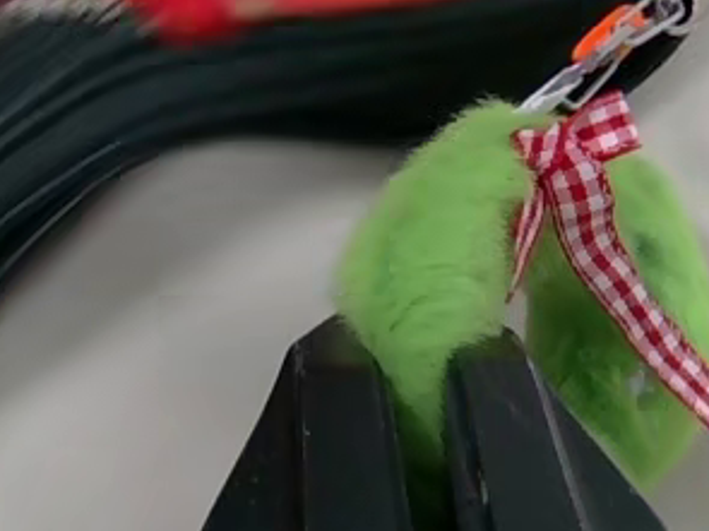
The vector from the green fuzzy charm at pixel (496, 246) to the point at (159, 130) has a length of 7 centimeters.
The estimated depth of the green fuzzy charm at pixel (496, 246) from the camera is 9 centimeters.
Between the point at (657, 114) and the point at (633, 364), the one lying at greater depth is the point at (657, 114).
